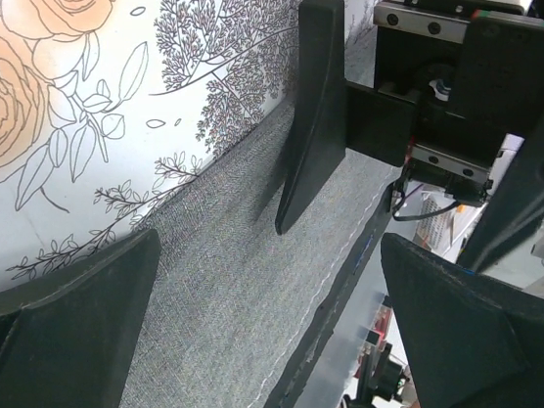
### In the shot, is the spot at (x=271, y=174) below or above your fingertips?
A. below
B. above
B

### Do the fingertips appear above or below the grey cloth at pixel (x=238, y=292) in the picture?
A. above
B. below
A

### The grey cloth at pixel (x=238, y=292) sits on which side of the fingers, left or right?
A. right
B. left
B

